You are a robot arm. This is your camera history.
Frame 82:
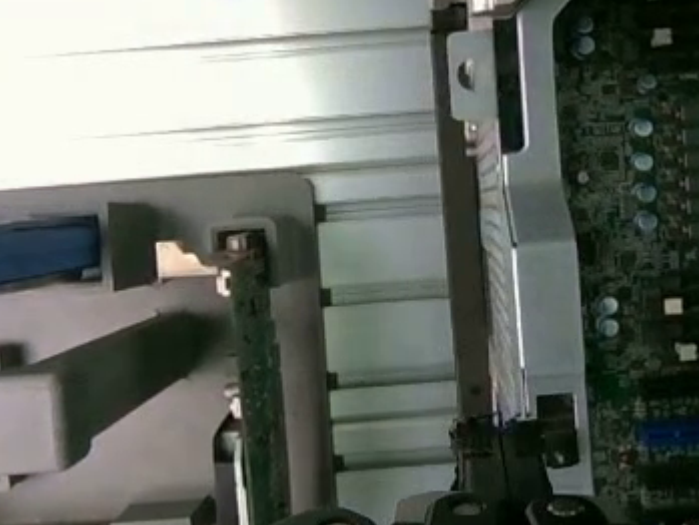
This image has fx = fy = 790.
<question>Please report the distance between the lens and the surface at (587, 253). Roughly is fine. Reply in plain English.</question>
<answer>The range from the camera to the surface at (587, 253) is 34 centimetres.</answer>
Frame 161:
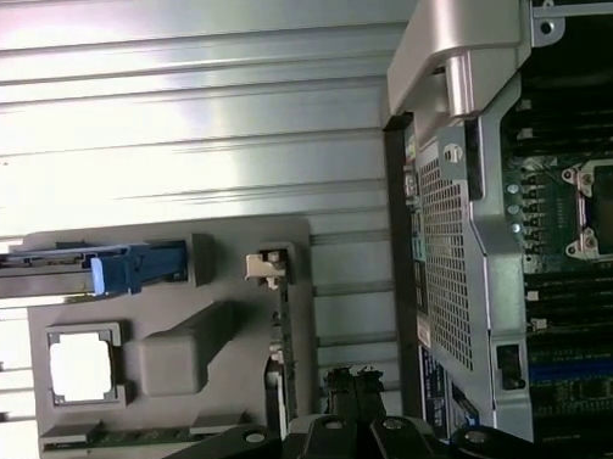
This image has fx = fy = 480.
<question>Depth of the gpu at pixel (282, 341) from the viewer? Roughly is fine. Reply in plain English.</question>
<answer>The range from the camera to the gpu at pixel (282, 341) is 29 centimetres.</answer>
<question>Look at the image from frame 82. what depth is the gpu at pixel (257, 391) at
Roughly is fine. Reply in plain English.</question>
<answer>Looking through the camera, the gpu at pixel (257, 391) is about 31 centimetres away.</answer>
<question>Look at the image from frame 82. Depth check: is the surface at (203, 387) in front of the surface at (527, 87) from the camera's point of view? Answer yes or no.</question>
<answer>No.</answer>
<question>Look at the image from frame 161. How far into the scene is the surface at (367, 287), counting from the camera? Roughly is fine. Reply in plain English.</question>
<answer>The camera's distance to the surface at (367, 287) comes out to 37 centimetres.</answer>
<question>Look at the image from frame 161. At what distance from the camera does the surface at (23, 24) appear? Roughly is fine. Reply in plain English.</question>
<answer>Seen from the camera, the surface at (23, 24) lies at a depth of 38 centimetres.</answer>
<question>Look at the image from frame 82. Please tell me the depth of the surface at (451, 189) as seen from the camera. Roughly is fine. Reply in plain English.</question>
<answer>From the lens, the surface at (451, 189) is about 35 centimetres away.</answer>
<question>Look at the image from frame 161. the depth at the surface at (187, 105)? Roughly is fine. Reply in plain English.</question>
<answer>Looking through the camera, the surface at (187, 105) is about 38 centimetres away.</answer>
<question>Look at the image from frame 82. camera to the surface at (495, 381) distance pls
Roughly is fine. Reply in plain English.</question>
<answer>The z-distance from the camera to the surface at (495, 381) is 33 centimetres.</answer>
